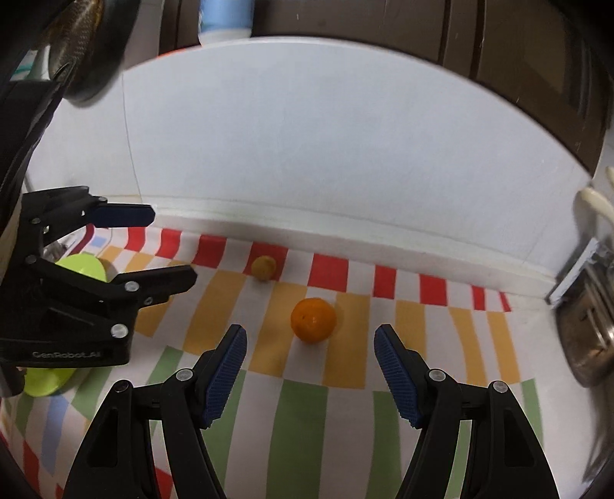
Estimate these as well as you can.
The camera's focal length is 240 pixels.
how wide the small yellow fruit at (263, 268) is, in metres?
0.028 metres.
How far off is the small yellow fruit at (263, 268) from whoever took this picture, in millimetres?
252 millimetres.
